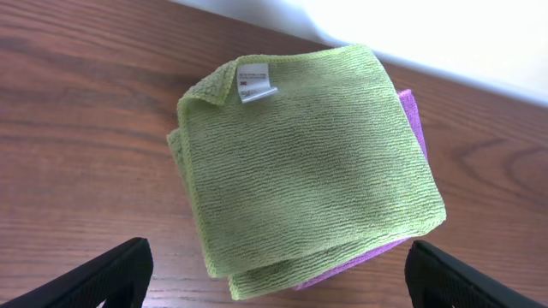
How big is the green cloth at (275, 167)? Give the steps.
Actual span ≈ 14.2 cm
Edges: (191, 201), (405, 117)
Span in pixels = √((405 − 191)² + (201 − 117)²) = 230 px
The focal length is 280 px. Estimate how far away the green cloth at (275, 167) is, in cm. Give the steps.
Depth = focal length × actual span / span in pixels = 280 × 14.2 / 230 = 17.3 cm
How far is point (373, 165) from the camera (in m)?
0.17
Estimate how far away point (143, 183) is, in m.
0.25
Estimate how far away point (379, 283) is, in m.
0.30
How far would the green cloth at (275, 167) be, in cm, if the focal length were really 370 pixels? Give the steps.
Depth = focal length × actual span / span in pixels = 370 × 14.2 / 230 = 22.8 cm
